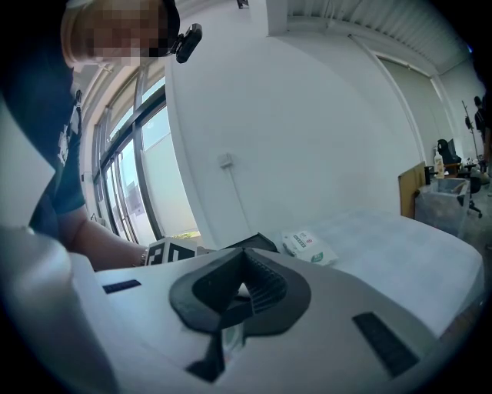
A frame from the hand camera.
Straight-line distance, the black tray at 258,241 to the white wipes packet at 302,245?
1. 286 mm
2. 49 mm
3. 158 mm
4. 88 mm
3. 158 mm
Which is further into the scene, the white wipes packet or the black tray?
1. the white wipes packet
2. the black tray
2. the black tray
